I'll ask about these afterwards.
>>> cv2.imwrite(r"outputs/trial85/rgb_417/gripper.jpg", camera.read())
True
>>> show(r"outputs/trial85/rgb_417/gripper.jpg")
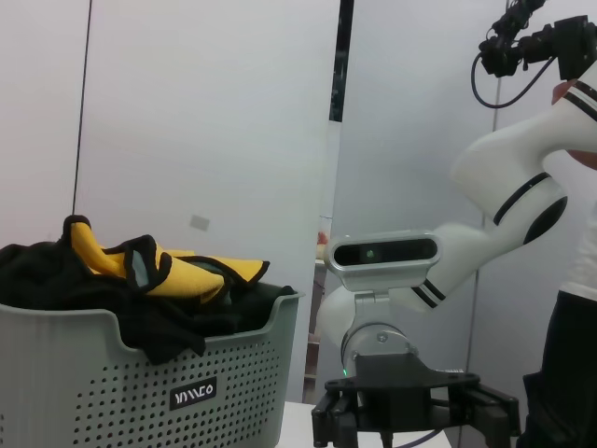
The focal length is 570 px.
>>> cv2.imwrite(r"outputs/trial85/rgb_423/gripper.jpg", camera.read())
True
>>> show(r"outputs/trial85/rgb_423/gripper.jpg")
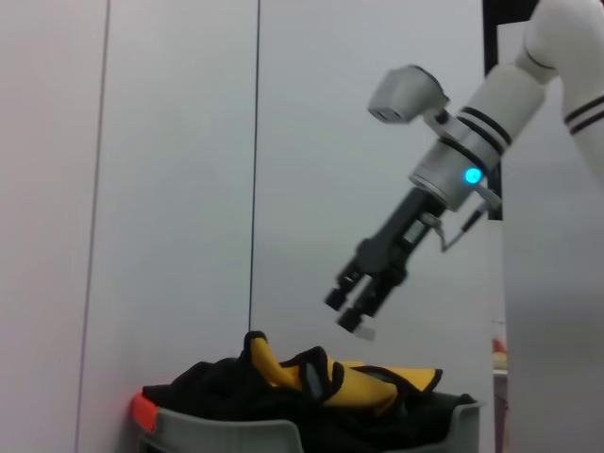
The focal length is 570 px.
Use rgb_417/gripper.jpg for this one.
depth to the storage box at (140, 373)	47.9 centimetres
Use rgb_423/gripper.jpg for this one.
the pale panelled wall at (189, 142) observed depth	69.7 centimetres
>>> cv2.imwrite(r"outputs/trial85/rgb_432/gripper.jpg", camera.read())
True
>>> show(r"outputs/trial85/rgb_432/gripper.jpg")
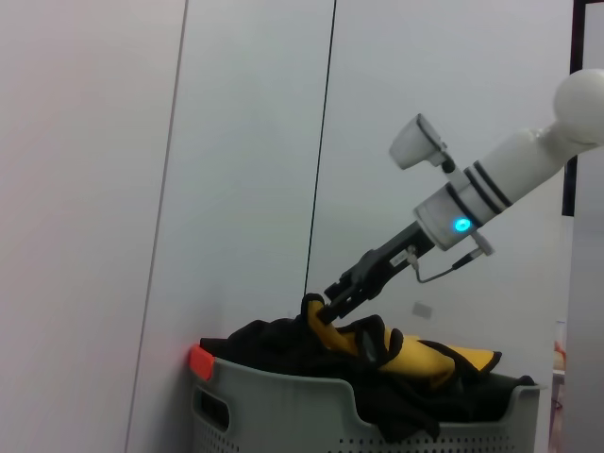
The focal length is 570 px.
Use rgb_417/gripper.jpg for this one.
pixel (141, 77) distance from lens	78.5 centimetres
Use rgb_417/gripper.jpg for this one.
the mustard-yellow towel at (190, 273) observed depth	54.2 centimetres
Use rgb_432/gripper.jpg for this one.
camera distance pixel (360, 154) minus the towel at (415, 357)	30.5 centimetres
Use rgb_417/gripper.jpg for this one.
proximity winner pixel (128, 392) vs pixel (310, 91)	pixel (128, 392)
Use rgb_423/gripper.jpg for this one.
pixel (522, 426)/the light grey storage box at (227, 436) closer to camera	the light grey storage box at (227, 436)
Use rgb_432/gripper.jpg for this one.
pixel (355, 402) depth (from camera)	48.0 centimetres
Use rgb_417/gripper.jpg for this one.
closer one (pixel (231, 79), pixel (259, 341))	pixel (259, 341)
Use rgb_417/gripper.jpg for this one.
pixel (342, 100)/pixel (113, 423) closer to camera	pixel (113, 423)
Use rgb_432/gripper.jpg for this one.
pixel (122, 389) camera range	51.7 centimetres
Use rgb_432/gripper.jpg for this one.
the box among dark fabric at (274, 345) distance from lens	57.0 centimetres
